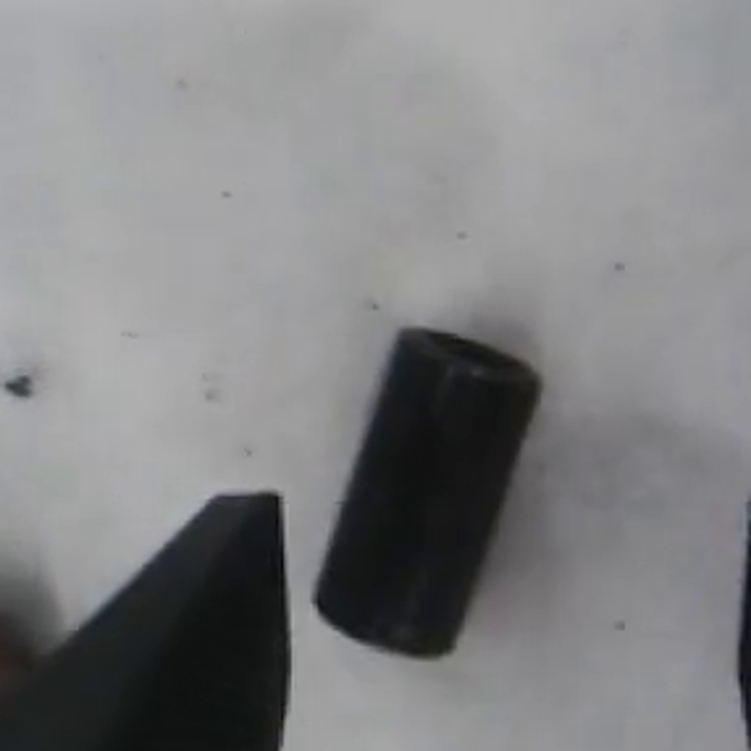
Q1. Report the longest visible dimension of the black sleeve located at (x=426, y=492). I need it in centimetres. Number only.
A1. 3.6

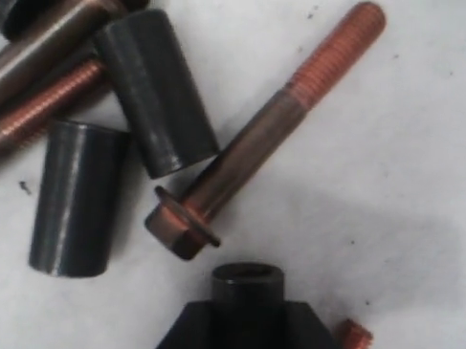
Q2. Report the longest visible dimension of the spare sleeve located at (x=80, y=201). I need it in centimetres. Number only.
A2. 3.4

